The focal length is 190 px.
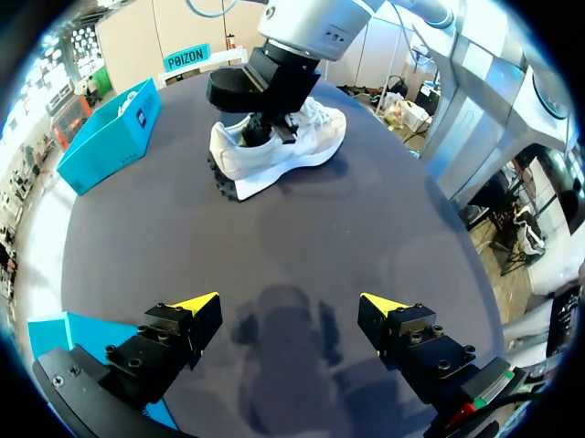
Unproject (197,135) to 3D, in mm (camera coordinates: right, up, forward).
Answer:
(-230, 218, 403)

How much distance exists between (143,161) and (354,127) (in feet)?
1.772

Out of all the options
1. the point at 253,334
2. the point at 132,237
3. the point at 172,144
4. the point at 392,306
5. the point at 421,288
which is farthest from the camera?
the point at 172,144

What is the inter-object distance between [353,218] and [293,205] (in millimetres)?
97

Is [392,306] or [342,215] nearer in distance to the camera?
[392,306]

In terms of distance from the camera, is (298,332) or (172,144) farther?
(172,144)

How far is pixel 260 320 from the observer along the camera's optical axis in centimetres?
22.2

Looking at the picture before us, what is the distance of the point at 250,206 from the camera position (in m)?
0.303

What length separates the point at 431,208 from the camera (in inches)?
12.33

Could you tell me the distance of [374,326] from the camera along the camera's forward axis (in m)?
0.083

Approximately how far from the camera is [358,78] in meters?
1.944

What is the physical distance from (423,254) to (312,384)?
26.4 cm

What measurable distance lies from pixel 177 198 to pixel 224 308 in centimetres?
21.6

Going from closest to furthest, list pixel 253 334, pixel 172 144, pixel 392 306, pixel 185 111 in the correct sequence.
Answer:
1. pixel 392 306
2. pixel 253 334
3. pixel 172 144
4. pixel 185 111

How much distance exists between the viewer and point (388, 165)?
14.26 inches

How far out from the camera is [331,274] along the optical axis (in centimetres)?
25.4

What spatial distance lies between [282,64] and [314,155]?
0.637ft

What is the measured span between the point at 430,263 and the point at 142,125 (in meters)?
0.735

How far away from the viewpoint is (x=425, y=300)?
230 mm

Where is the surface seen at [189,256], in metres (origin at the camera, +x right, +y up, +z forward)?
(-0.152, -0.050, 0.259)

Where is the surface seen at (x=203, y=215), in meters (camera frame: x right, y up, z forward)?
(-0.143, 0.013, 0.294)

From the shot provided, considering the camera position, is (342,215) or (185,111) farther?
(185,111)

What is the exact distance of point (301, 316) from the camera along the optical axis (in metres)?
0.227
